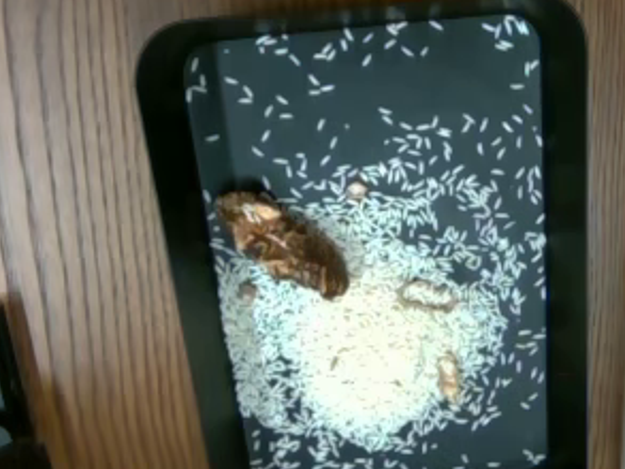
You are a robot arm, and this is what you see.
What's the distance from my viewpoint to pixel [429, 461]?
It's about 38.1 cm away.

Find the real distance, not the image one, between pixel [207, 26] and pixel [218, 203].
Just about 8.1 cm.

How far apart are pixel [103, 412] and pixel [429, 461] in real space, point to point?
Straight line: 17.9 cm.

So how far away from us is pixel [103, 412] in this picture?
Estimated at 38.6 cm.

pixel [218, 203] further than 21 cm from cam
yes

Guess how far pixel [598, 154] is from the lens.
Estimated at 32.5 cm.

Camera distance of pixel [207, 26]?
I'd estimate 31.4 cm.

